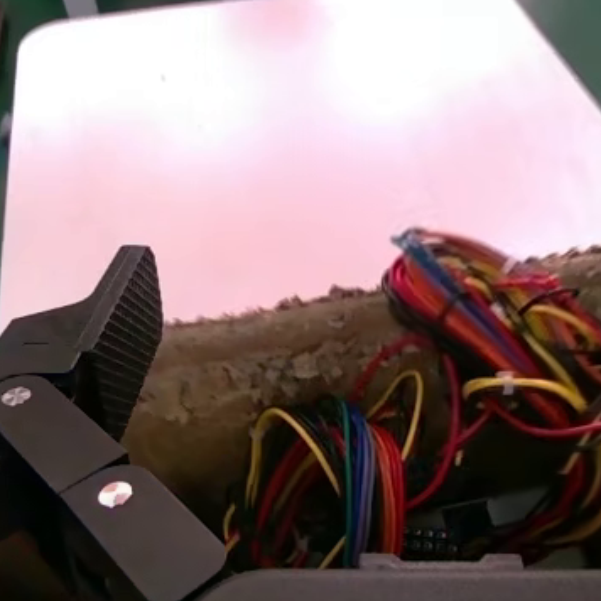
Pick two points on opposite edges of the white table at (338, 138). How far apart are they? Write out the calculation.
Real size: about 57.9 cm
Opposite edges: (7, 188), (595, 100)
Apparent size = sqrt((595 - 7)^2 + (188 - 100)^2) = 595 px
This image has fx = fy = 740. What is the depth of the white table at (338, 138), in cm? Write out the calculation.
Depth = focal length * real size / apparent size = 740 * 57.9 / 595 = 72.0 cm
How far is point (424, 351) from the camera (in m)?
0.248
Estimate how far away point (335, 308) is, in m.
0.243
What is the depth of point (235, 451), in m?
0.265
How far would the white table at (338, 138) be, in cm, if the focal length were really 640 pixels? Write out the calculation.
Depth = focal length * real size / apparent size = 640 * 57.9 / 595 = 62.3 cm
